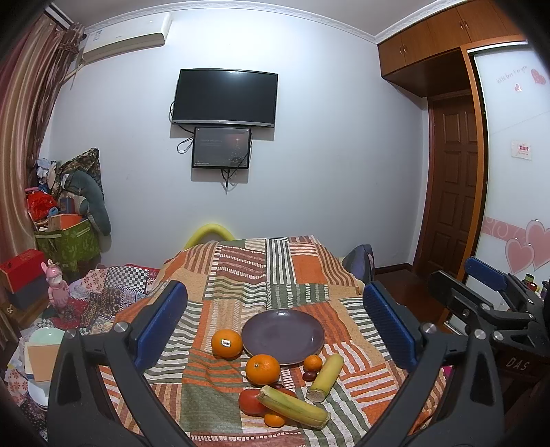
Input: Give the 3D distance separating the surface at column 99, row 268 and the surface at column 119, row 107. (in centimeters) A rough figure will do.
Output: 133 cm
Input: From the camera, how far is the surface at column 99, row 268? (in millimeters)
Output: 1314 mm
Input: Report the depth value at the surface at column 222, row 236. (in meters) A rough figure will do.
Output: 1.53 m
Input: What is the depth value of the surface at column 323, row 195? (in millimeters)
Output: 1674 mm
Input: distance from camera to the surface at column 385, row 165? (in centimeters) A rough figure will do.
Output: 176 cm
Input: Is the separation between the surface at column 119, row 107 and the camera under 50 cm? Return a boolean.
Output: false
